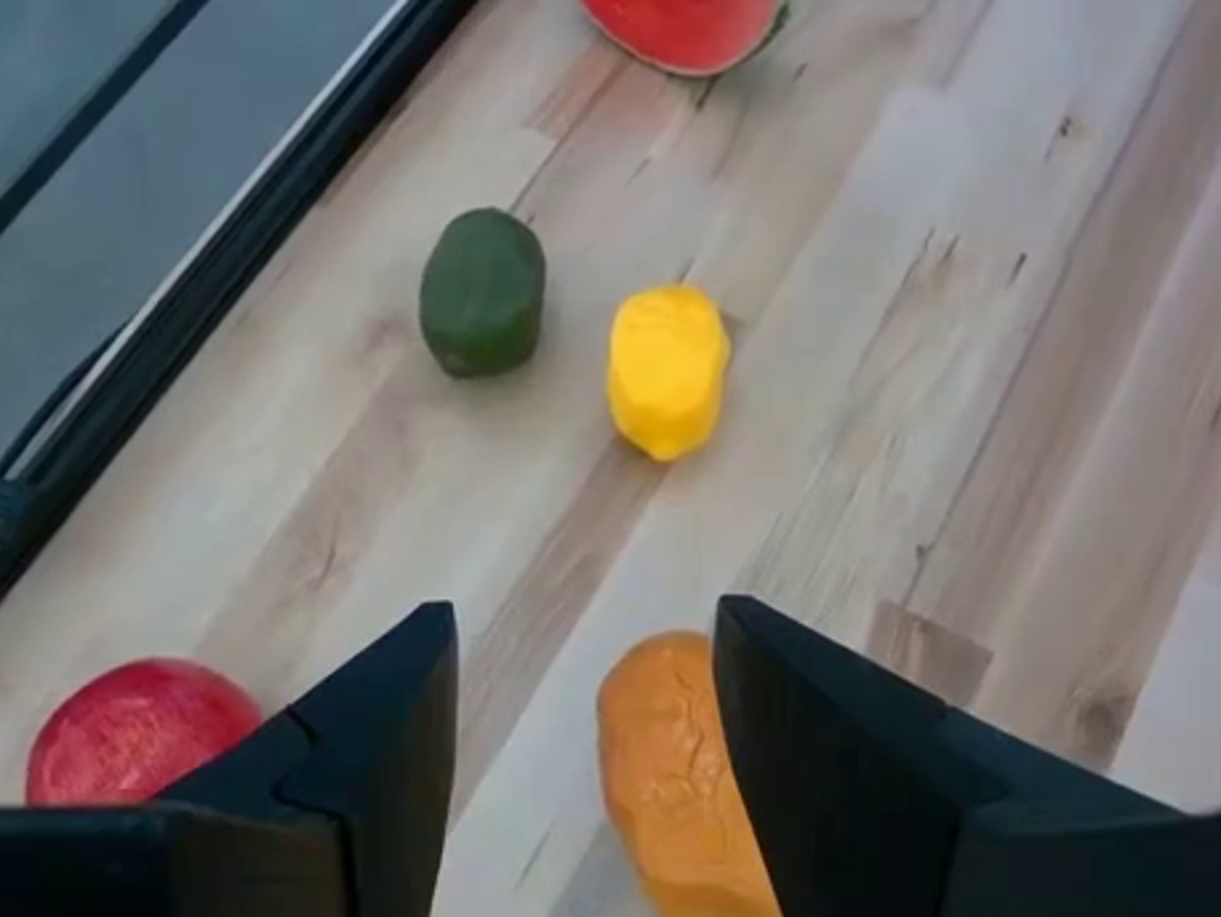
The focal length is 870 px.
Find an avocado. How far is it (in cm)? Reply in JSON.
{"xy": [483, 289], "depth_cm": 34.7}
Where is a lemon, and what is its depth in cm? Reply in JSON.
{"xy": [670, 369], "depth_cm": 31.7}
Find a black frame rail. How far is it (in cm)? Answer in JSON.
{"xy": [126, 401], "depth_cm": 39.9}
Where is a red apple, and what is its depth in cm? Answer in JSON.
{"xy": [145, 739], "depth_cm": 27.0}
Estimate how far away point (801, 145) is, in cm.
39.8
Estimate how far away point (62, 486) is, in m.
0.385
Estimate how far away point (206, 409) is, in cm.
40.2
